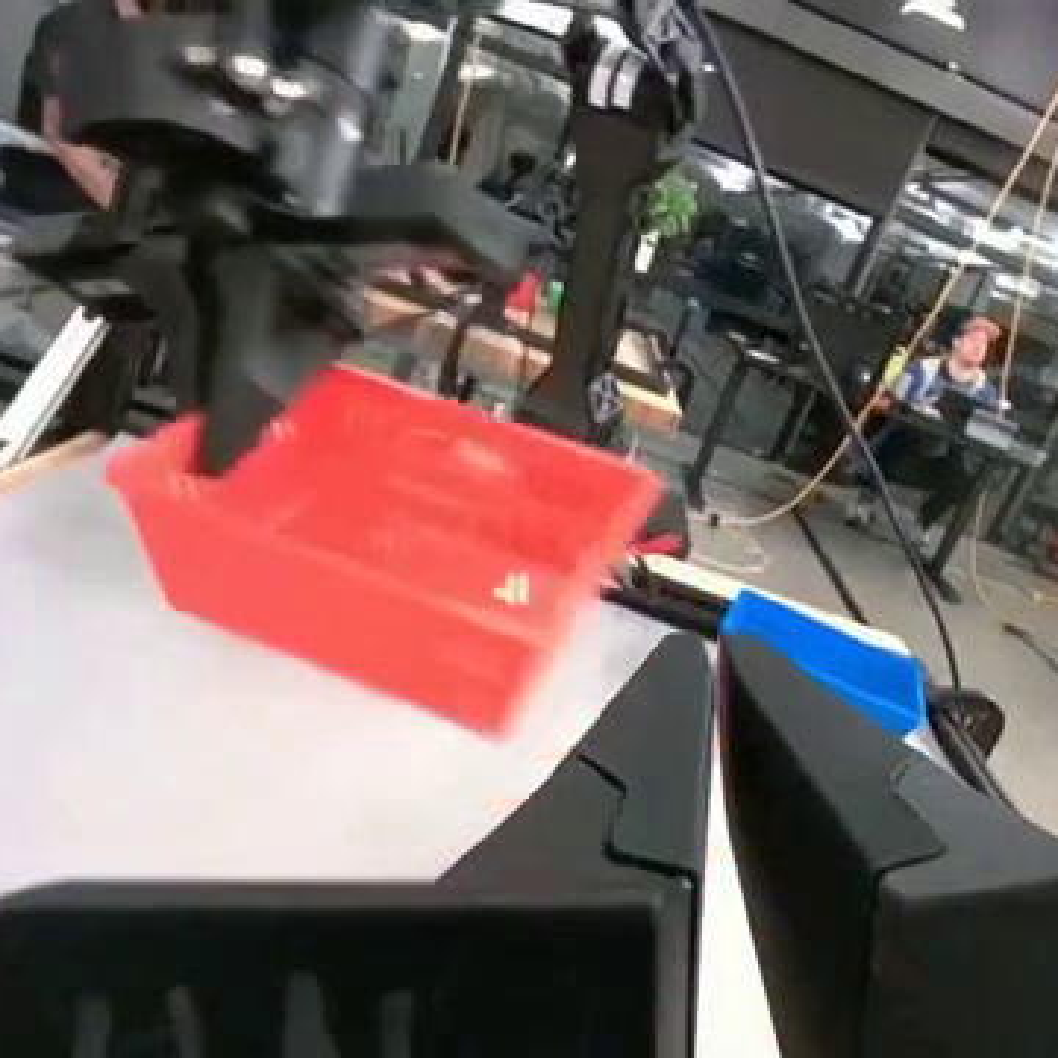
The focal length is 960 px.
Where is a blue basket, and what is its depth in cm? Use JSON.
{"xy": [871, 674], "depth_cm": 71.7}
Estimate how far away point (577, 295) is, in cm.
69.7
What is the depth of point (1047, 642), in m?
3.905
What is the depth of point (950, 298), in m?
3.971
